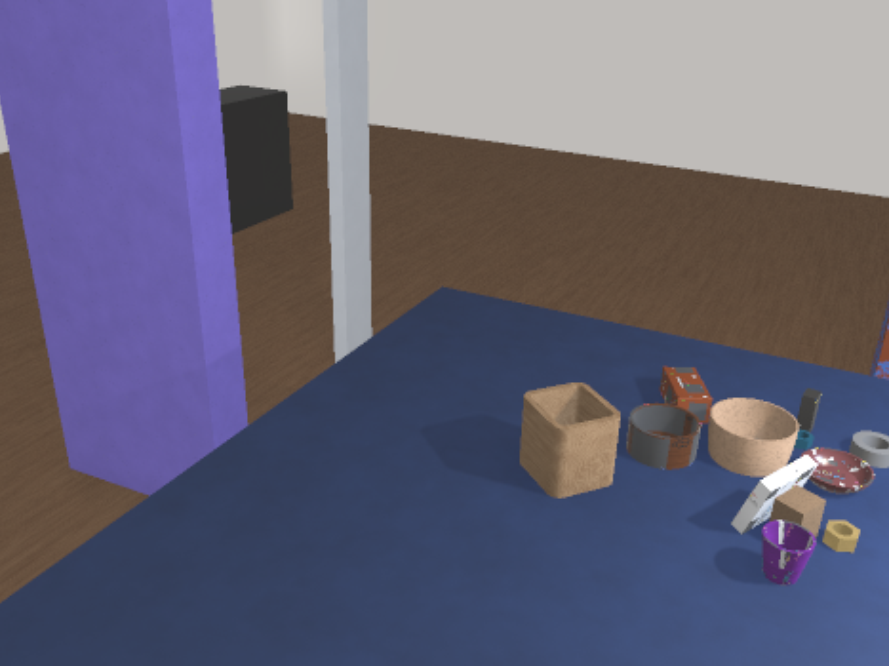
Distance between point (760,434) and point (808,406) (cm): 7
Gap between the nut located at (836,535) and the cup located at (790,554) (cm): 6
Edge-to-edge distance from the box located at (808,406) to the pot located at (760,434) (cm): 5
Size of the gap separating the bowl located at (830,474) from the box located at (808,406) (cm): 6
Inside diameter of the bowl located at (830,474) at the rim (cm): 8
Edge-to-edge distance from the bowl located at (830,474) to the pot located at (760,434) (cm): 1
